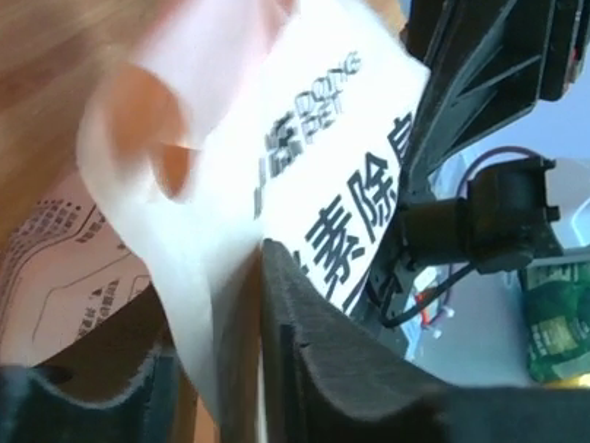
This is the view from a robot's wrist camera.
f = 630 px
Prompt: How far back from the lens is point (148, 370)?
Response: 77mm

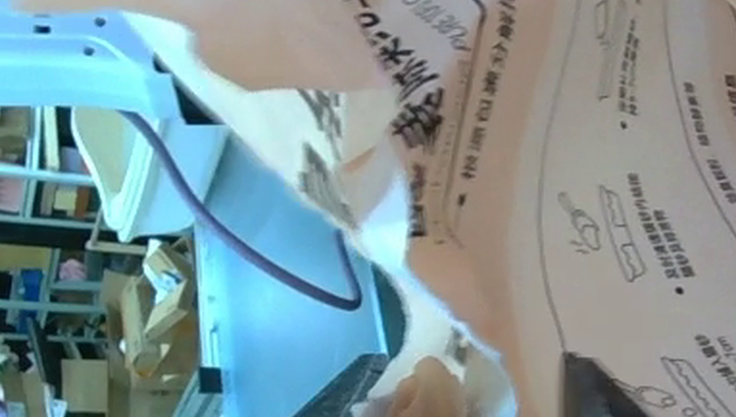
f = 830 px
Prompt: How far back from the lens is point (619, 266)?
Response: 165mm

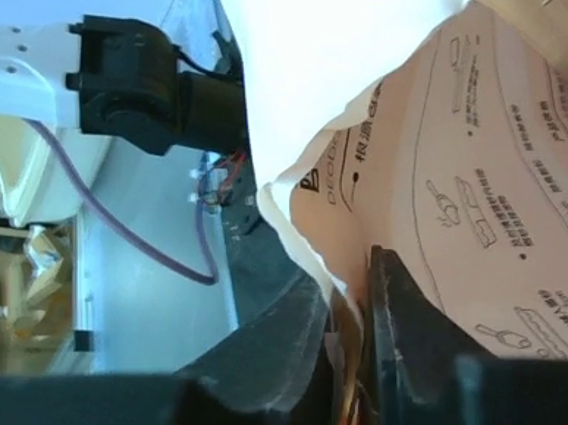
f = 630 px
Prompt: How far back from the lens is point (410, 374)?
Response: 74mm

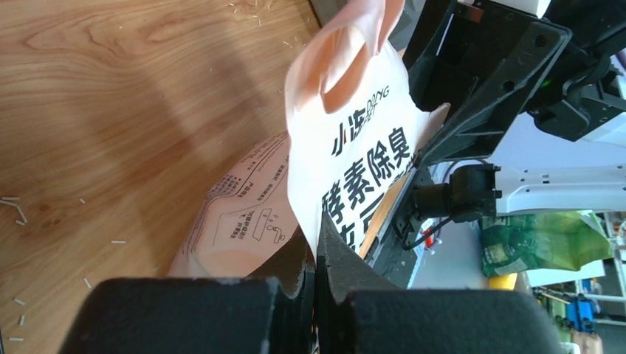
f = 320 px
Prompt: How far back from the lens is point (264, 112)?
Response: 361mm

